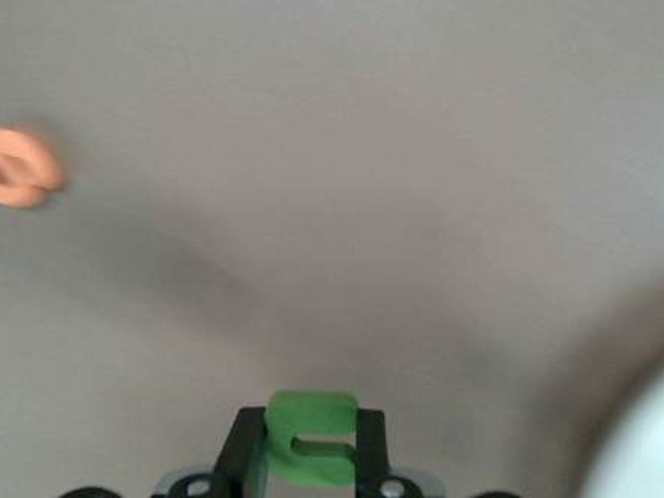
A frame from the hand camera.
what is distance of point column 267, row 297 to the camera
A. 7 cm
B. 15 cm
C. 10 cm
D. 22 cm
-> D
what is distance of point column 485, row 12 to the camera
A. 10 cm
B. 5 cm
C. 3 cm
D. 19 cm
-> D
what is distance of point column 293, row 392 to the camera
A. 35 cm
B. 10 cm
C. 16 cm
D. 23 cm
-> C
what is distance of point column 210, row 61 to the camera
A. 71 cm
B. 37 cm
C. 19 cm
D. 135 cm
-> C
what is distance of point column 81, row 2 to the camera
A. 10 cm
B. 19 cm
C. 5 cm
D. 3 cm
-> B
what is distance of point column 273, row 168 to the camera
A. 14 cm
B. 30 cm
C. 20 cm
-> C
